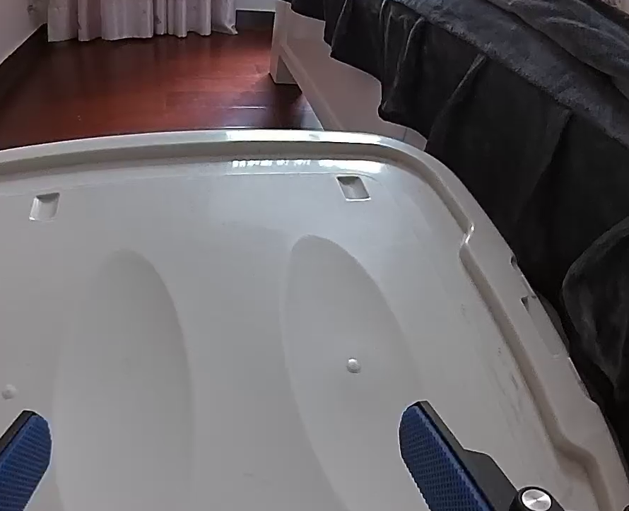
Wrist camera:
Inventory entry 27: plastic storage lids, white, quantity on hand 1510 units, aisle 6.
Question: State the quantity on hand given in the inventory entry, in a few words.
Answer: 1510 units

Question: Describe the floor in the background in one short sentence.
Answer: The floor is shiny, reddish-brown wood.

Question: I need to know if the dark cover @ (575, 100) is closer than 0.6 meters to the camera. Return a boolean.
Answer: True

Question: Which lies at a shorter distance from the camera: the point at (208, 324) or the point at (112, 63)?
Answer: It looks like the point at (208, 324) is nearer.

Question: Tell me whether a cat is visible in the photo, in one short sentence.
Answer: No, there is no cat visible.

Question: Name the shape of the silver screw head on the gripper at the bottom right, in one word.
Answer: Round

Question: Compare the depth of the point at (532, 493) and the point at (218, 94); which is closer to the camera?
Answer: The point at (532, 493) is closer.

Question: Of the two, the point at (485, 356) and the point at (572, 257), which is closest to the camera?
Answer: It looks like the point at (485, 356) is nearer.

